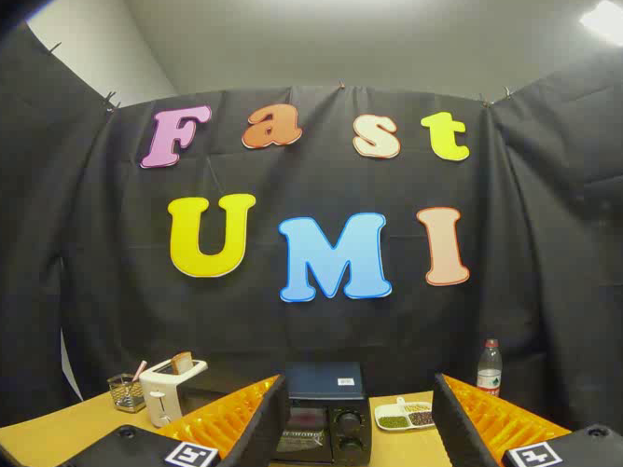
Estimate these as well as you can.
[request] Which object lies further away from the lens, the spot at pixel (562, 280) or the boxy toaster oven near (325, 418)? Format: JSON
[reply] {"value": "spot at pixel (562, 280)"}
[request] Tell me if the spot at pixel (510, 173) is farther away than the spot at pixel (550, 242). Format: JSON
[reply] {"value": true}
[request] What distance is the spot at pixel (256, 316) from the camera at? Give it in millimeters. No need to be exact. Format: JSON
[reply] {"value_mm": 883}
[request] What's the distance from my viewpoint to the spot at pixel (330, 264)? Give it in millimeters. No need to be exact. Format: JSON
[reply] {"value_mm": 924}
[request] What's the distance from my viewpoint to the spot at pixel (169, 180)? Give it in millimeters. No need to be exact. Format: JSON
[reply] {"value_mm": 1021}
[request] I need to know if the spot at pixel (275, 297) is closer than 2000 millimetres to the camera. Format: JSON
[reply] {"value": true}
